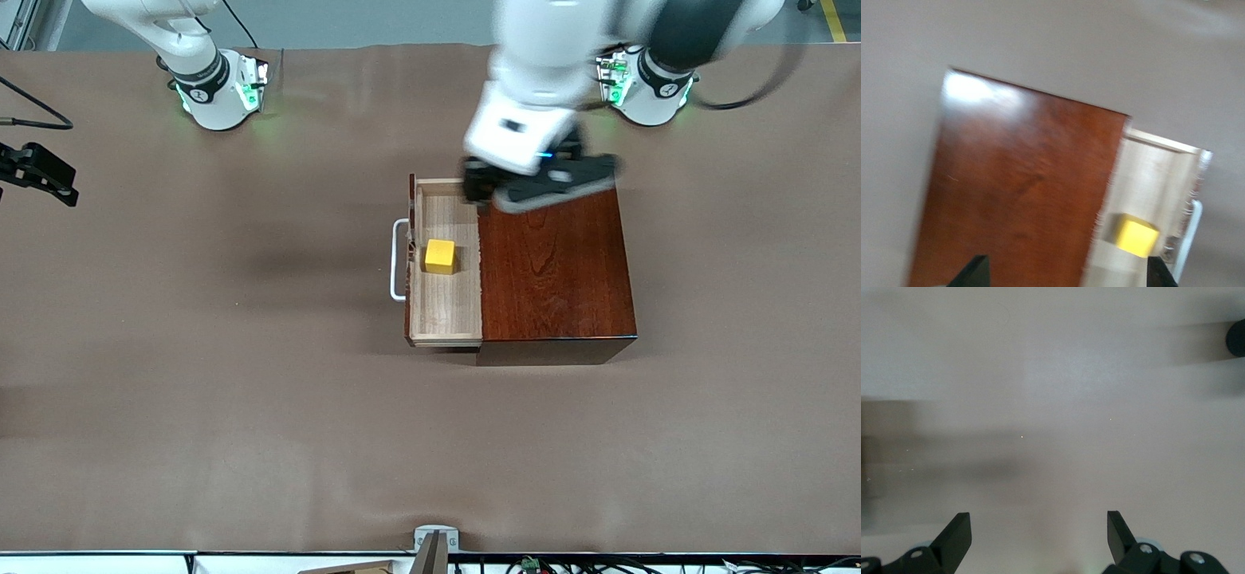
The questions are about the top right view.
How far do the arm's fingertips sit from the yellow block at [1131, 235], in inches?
Approximately 11.6 inches.
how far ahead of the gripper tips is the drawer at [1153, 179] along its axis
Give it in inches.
Approximately 11.8 inches.
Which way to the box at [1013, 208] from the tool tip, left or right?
Left.
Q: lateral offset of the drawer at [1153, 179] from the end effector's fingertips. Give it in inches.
Right by 5.0 inches.
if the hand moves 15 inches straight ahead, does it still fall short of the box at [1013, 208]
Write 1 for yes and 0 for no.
0
